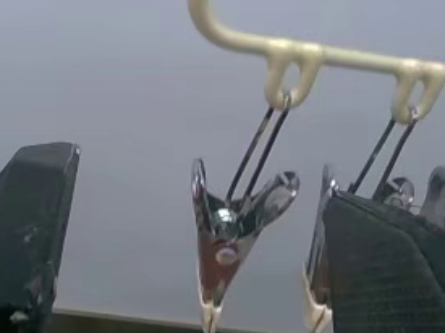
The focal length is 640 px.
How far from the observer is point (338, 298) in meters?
0.101

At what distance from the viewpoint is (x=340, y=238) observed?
0.104 metres

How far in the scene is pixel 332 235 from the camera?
0.107 metres

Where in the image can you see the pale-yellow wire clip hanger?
(405,63)

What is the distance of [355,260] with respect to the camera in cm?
9.7

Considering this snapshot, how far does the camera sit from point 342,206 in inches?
4.16

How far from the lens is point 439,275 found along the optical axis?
0.077m

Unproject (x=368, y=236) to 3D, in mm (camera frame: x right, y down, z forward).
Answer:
(21, 10, 94)

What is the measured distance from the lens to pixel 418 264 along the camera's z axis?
3.19 inches

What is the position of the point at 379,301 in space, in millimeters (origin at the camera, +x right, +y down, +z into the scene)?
(21, 18, 87)

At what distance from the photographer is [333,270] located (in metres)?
0.104
